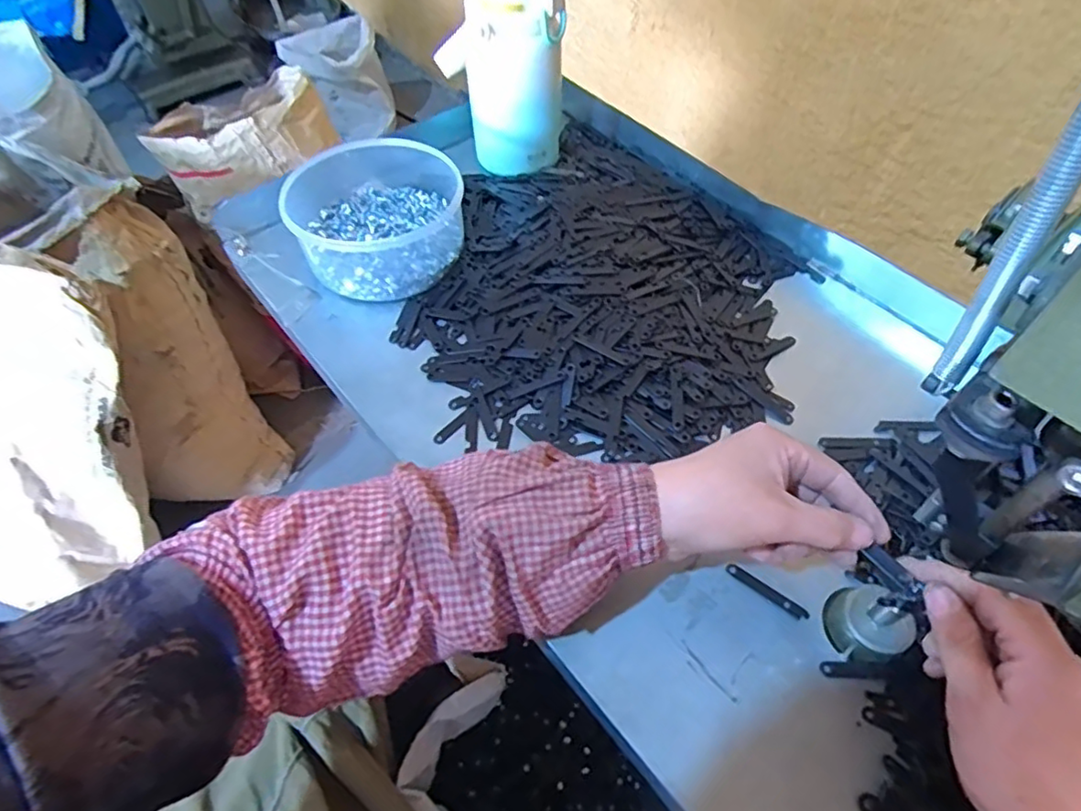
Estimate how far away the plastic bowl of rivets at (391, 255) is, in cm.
55.6
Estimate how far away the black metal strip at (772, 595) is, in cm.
37.9
